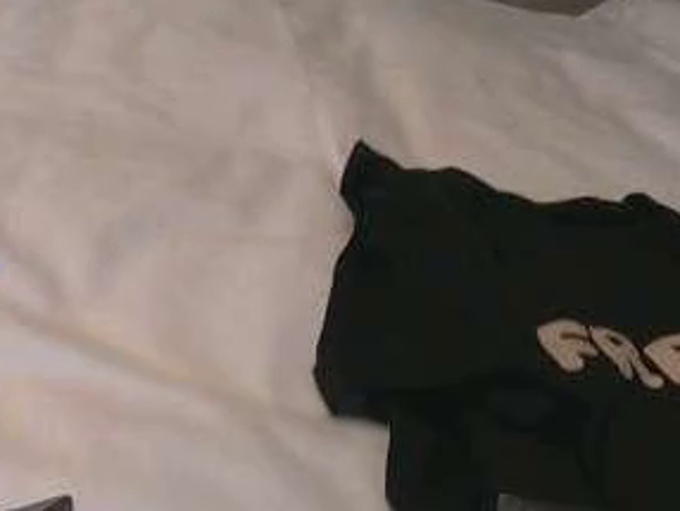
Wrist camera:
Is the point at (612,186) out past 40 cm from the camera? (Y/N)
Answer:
Y
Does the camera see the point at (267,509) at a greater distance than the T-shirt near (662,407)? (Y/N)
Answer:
N
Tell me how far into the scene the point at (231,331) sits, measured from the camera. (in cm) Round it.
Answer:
The depth is 47 cm.
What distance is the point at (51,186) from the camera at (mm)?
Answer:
Roughly 555 mm from the viewpoint.
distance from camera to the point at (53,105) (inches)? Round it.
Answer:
Its depth is about 27 in.
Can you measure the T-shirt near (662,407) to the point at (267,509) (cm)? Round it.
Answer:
Approximately 26 cm.
